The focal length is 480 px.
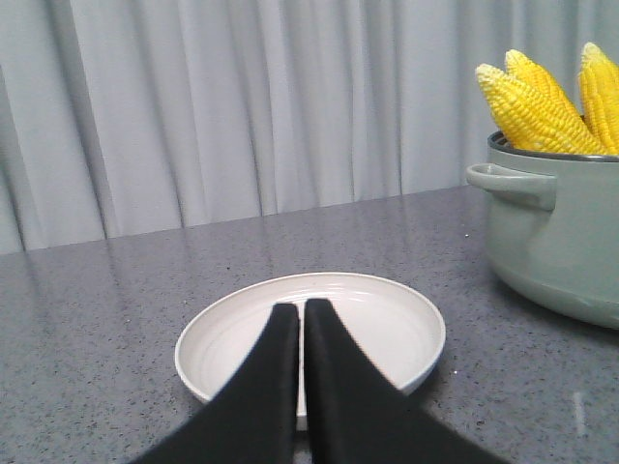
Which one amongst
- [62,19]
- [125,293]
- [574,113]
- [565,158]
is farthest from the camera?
[62,19]

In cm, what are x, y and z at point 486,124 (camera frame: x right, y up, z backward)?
(32.3, 14.9, -83.4)

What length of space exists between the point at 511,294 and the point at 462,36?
505mm

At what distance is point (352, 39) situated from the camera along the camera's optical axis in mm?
744

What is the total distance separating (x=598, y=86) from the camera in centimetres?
46.6

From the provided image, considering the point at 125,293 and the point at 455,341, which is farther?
the point at 125,293

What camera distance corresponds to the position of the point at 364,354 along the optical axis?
0.091 meters

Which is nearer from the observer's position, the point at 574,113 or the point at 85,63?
the point at 574,113

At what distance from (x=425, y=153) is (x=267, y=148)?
265 mm

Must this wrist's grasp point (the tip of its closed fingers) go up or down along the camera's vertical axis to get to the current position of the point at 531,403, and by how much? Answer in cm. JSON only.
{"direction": "down", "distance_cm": 8.9}

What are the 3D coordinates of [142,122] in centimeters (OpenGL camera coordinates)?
(-23.7, 13.4, -73.5)

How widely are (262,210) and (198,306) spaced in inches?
13.16

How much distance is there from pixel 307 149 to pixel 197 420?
28.75 inches

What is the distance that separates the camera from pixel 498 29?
2.599ft

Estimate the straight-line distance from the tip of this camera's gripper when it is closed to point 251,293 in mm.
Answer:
328

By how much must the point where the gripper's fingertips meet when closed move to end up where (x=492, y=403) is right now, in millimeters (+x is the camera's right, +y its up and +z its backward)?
(121, -91, -183)

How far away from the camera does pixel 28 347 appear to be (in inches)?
17.76

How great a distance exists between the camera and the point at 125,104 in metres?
0.723

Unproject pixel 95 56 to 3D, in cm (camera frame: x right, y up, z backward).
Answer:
(-29.3, 22.2, -69.9)

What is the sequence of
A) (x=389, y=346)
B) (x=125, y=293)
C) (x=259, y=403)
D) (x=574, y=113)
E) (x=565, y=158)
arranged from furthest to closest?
(x=125, y=293) → (x=574, y=113) → (x=389, y=346) → (x=565, y=158) → (x=259, y=403)

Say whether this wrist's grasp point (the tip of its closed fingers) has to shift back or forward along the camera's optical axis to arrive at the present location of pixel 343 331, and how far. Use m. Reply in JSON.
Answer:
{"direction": "back", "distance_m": 0.021}

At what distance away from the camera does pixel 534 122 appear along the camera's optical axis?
37.1 centimetres

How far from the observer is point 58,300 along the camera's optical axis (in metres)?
0.555

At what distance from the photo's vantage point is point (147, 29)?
0.726m

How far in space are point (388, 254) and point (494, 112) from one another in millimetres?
227

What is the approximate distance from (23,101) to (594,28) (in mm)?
902
